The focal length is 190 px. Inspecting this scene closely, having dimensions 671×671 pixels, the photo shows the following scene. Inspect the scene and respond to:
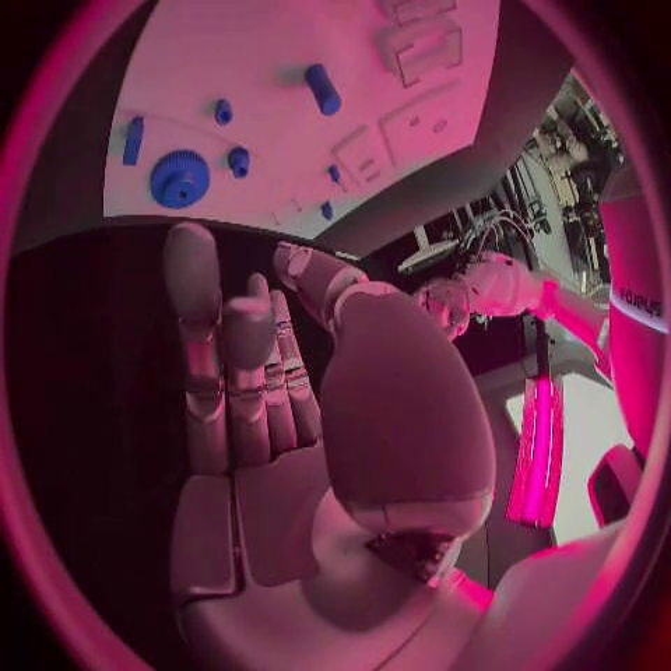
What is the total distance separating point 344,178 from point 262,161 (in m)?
0.13

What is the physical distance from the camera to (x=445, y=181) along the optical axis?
0.34 metres

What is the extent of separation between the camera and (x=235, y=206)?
0.692 ft

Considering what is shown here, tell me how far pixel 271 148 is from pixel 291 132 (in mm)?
26

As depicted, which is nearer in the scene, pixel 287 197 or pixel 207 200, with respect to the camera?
pixel 207 200

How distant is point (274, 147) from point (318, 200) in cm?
13.9

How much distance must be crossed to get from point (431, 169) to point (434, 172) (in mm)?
21

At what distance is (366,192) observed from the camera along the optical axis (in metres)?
0.31

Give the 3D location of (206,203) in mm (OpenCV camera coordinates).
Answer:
(-149, -126, 178)

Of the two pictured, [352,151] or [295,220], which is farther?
[295,220]

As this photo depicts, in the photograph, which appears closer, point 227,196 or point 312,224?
point 227,196

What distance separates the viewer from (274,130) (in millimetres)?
134

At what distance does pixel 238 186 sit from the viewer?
0.18 metres

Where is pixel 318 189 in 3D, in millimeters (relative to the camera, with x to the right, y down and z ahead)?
(-19, -178, 258)

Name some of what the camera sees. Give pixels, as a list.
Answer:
- board (267, 58)

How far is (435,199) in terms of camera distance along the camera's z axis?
1.414ft

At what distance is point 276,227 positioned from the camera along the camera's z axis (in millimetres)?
304

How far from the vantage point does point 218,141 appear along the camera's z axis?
0.12 m
